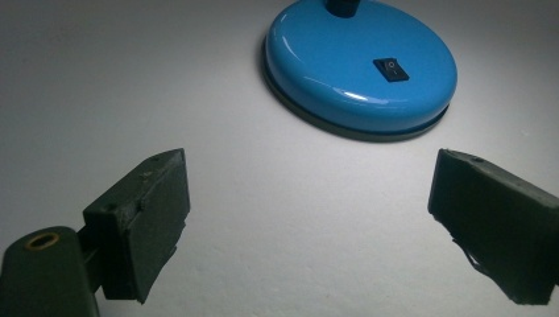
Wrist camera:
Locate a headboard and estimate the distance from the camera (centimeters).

The camera can't see the headboard from here.

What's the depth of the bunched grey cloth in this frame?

I don't see a bunched grey cloth.

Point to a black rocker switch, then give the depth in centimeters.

[392, 69], 17.9 cm

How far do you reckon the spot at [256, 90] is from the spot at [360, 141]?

I get 7.5 cm.

